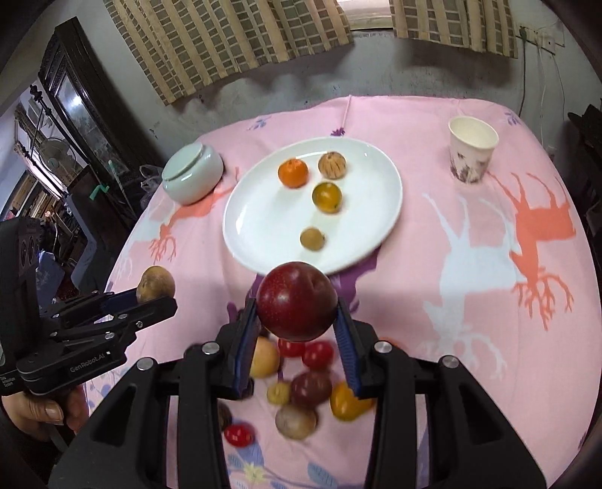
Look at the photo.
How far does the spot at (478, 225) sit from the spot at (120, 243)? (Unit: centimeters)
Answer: 212.1 cm
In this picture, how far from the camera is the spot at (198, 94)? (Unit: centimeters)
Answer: 89.2 cm
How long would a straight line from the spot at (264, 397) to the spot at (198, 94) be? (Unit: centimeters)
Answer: 123.2 cm
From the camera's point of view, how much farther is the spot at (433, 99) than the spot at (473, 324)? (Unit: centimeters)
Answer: 19.4 cm
